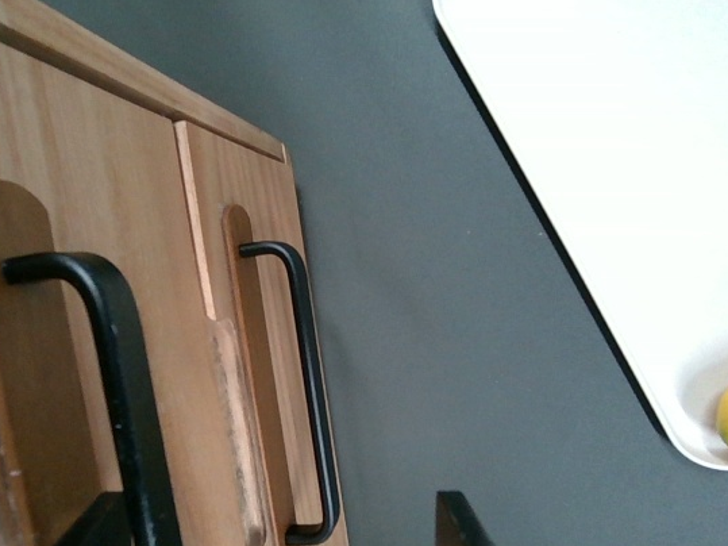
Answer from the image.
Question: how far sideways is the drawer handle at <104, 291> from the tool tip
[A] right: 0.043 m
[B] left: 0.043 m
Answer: [B] left: 0.043 m

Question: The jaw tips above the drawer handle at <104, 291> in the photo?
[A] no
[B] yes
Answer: [A] no

